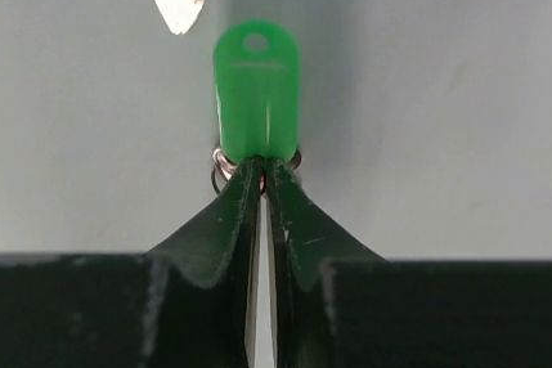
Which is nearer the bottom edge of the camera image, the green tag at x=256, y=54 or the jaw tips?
The jaw tips are closer to the bottom edge than the green tag at x=256, y=54.

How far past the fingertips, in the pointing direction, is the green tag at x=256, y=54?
Looks like 0.012 m.

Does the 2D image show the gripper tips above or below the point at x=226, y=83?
The gripper tips appear below the point at x=226, y=83 in the 2D image.

